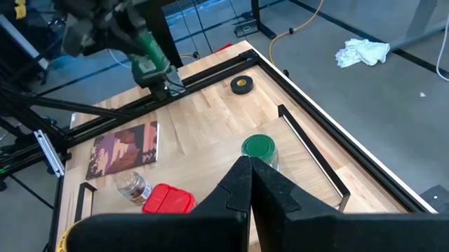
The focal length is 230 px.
<question>Which wording, farther from or closer to, turns 'the black tape roll is ___ the lens than the green-lidded jar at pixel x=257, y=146' into an incorrect statement?</question>
<answer>Closer to.</answer>
<question>If the gripper always grabs whichever remaining object is closest to the camera, would it grab the green-lidded jar later than the black tape roll?</question>
<answer>No.</answer>
